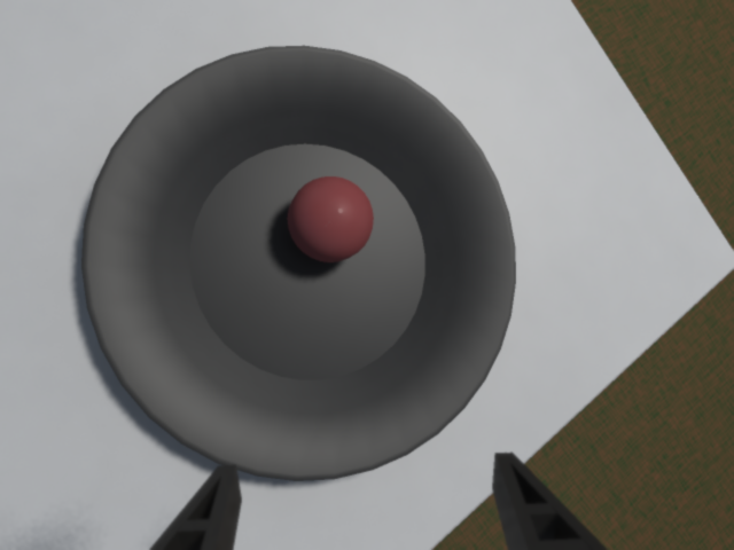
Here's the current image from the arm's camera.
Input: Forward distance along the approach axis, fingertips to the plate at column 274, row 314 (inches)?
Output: 6.8
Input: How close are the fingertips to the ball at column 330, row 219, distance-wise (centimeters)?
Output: 16.7
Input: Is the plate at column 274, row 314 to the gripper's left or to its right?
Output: left
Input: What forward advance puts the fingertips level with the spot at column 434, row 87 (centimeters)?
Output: 26.6
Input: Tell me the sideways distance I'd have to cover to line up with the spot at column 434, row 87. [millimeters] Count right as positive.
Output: +48
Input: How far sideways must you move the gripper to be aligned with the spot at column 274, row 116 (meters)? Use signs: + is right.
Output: -0.041
